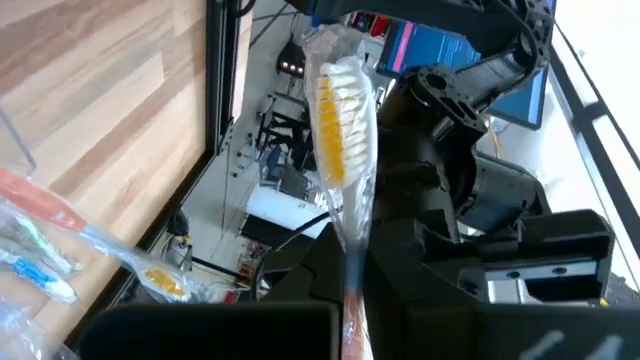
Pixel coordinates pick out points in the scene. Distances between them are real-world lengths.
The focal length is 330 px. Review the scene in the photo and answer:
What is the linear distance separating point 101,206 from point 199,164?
0.833 ft

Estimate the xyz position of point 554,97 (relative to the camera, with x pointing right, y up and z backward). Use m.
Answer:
(2.301, 0.820, -3.165)

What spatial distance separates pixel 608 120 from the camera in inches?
99.13

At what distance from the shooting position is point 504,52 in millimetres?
371

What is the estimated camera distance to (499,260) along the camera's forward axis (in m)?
0.170

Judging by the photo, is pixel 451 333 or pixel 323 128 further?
pixel 323 128

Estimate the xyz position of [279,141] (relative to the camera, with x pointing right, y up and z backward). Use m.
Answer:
(-0.646, 0.620, -5.121)

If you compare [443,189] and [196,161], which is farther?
[196,161]

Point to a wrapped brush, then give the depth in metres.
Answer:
(341, 140), 0.087 metres

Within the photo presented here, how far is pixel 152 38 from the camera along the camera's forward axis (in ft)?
1.083

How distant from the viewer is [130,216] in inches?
16.98

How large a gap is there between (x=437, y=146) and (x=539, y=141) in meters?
3.591

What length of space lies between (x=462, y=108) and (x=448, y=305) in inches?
9.94

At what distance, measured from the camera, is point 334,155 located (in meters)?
0.087

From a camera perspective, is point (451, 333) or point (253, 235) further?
point (253, 235)

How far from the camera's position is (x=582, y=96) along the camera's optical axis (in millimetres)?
2836

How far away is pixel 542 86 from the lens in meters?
0.792

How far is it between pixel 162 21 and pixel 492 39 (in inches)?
15.12
